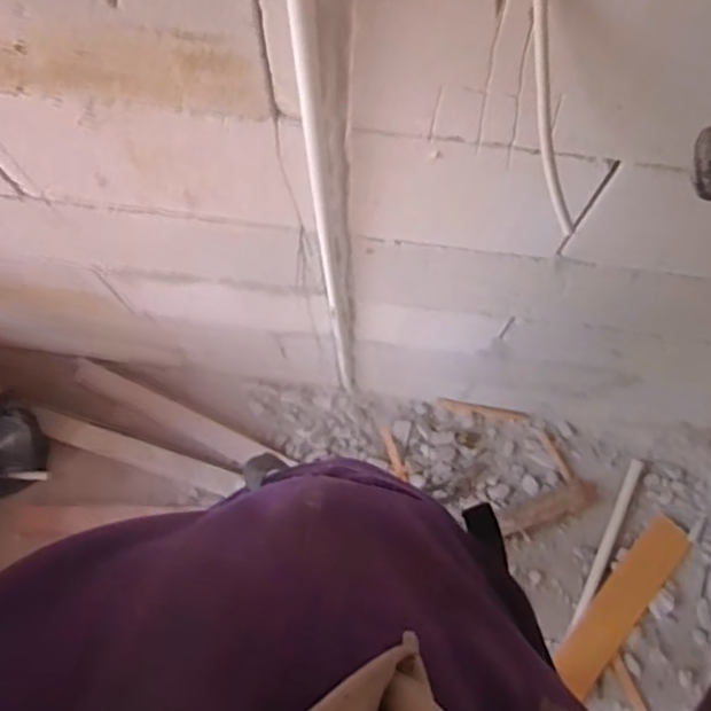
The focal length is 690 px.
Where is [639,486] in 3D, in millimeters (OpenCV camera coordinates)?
(595, 275, 1436)

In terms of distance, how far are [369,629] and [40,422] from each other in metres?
1.260

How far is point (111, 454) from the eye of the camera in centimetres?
143.3

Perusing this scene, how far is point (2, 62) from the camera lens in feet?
1.827

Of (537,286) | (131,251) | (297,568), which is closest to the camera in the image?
(297,568)

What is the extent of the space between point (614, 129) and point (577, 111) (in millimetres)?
41

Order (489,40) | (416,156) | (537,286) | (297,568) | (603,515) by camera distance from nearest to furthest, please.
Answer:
1. (297,568)
2. (489,40)
3. (416,156)
4. (537,286)
5. (603,515)

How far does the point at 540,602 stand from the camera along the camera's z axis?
1.382 m

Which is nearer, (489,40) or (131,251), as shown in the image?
(489,40)

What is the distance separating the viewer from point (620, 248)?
2.396 ft

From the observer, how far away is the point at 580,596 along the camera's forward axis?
1.367 m

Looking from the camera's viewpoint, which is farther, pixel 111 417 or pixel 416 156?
pixel 111 417

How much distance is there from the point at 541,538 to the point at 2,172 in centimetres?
117.2

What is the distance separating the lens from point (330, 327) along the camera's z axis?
1.078 meters

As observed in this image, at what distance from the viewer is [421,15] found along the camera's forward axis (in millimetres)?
447

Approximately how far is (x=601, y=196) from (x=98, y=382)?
116.7 cm

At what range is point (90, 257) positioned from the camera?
95.1 cm

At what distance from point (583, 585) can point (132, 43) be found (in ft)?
4.150

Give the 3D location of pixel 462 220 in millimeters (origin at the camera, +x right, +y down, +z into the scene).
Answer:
(112, -141, 719)

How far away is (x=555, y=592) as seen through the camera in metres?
1.380

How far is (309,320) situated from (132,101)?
1.743 feet

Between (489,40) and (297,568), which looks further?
(489,40)

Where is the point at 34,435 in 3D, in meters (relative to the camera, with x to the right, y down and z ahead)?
(-0.646, 0.161, 1.380)
